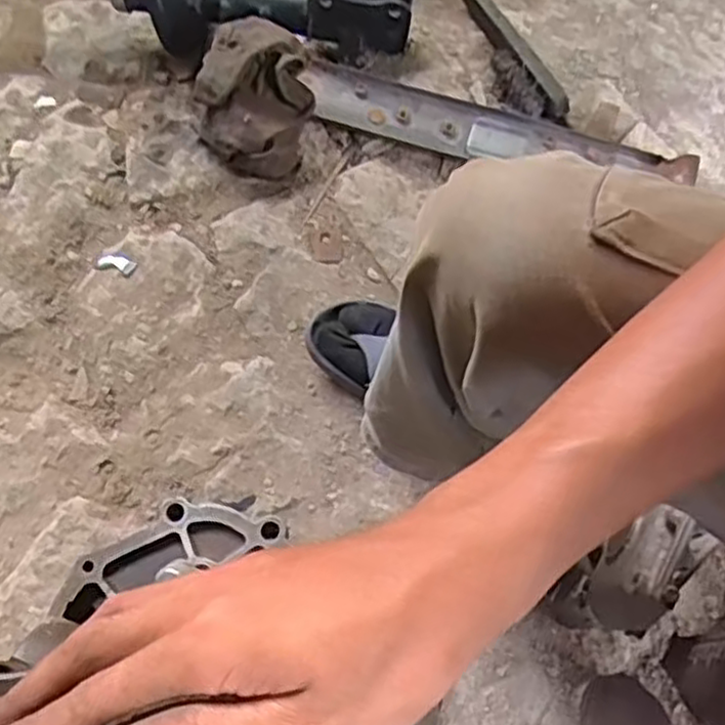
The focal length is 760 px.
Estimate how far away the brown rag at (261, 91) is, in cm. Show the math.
Endpoints: (254, 18), (254, 178)
Real size ≈ 19.0 cm
Size in pixels = 178 − 18 = 160 px
Depth = focal length × real size ÷ size in pixels = 760 × 19.0 ÷ 160 = 90.2 cm
